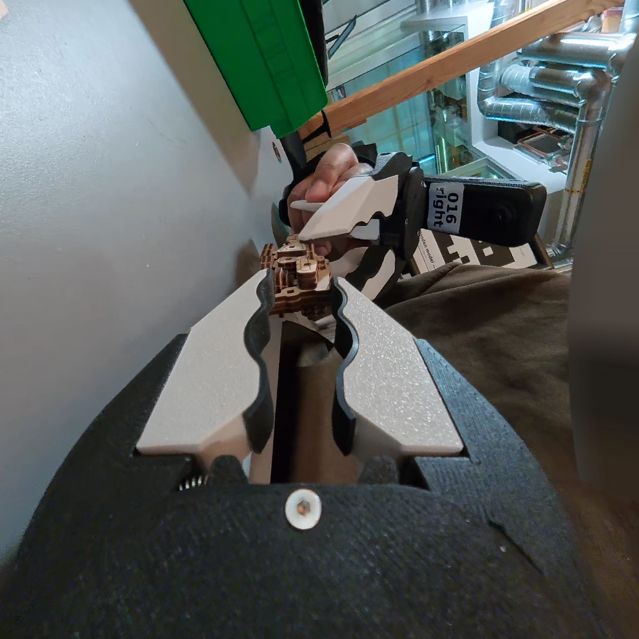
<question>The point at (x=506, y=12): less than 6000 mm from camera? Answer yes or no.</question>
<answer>Yes.</answer>
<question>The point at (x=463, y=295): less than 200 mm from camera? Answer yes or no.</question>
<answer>No.</answer>
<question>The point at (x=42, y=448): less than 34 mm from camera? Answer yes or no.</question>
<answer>No.</answer>
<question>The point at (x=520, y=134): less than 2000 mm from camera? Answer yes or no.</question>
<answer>No.</answer>
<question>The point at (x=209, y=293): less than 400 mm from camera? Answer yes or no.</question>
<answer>Yes.</answer>
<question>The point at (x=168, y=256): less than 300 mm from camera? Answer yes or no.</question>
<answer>Yes.</answer>
